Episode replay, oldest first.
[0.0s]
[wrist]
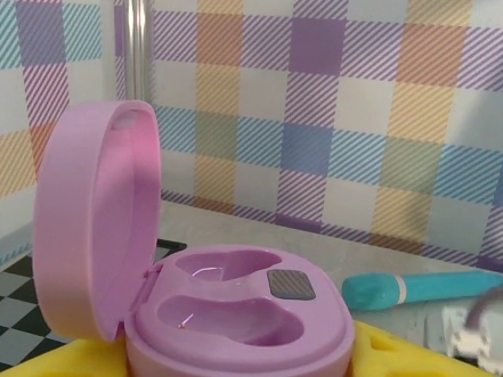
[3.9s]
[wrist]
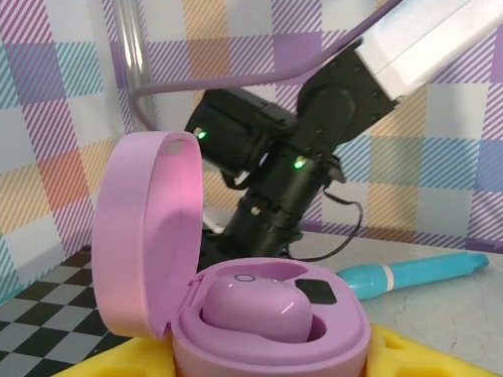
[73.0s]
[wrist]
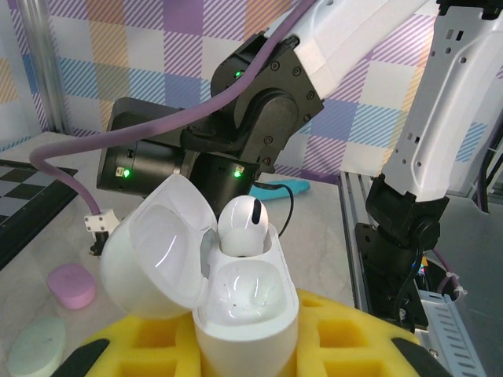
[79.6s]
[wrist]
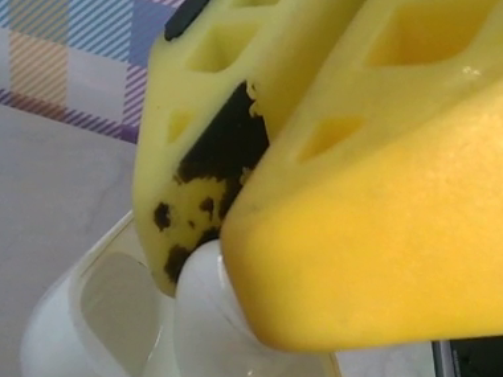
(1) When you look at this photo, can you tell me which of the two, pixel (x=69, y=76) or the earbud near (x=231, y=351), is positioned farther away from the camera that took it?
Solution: Comparing pixel (x=69, y=76) with the earbud near (x=231, y=351), the object at greater depth is pixel (x=69, y=76).
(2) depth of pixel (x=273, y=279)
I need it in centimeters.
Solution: Judging by eye, pixel (x=273, y=279) is 4.4 cm from the camera.
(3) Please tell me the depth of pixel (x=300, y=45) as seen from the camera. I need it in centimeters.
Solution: The range from the camera to pixel (x=300, y=45) is 6.6 cm.
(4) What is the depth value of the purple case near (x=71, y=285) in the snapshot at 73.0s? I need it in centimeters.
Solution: The purple case near (x=71, y=285) in the snapshot at 73.0s has a depth from the camera of 34.8 cm.
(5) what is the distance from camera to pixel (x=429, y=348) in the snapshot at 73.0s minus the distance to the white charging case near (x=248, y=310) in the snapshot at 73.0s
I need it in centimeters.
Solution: Taking the white charging case near (x=248, y=310) in the snapshot at 73.0s as the reference, pixel (x=429, y=348) in the snapshot at 73.0s is farther away by 30.0 cm.
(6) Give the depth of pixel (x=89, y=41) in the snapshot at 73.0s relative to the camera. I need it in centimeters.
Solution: Pixel (x=89, y=41) in the snapshot at 73.0s appears at a camera distance of 70.3 cm.
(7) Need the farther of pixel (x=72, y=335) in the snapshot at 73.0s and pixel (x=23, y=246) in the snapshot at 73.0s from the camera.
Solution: Comparing pixel (x=72, y=335) in the snapshot at 73.0s with pixel (x=23, y=246) in the snapshot at 73.0s, the object at greater depth is pixel (x=23, y=246) in the snapshot at 73.0s.
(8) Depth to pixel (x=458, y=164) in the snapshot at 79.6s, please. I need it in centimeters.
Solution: In camera coordinates, pixel (x=458, y=164) in the snapshot at 79.6s has a depth of 4.0 cm.
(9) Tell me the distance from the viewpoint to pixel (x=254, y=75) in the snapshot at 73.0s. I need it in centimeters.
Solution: The camera's distance to pixel (x=254, y=75) in the snapshot at 73.0s comes out to 20.4 cm.
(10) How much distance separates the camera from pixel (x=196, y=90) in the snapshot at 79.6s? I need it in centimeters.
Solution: Measured from the camera, pixel (x=196, y=90) in the snapshot at 79.6s is 6.3 cm away.
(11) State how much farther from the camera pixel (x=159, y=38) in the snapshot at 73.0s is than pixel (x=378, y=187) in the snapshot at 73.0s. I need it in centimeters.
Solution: The extra depth of pixel (x=159, y=38) in the snapshot at 73.0s over pixel (x=378, y=187) in the snapshot at 73.0s is 26.8 cm.
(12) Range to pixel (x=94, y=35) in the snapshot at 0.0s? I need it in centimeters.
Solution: From the lens, pixel (x=94, y=35) in the snapshot at 0.0s is about 75.1 cm away.
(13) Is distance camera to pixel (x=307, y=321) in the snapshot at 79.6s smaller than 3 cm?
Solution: No.
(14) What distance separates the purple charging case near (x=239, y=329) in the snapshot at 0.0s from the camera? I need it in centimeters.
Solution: Judging by eye, the purple charging case near (x=239, y=329) in the snapshot at 0.0s is 7.3 cm from the camera.
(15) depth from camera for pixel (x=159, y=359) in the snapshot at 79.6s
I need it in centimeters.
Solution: The distance between the lens and pixel (x=159, y=359) in the snapshot at 79.6s is 5.9 cm.
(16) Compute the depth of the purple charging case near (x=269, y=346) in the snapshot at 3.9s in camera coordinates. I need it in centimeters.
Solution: The picture puts the purple charging case near (x=269, y=346) in the snapshot at 3.9s at a depth of 6.1 cm.
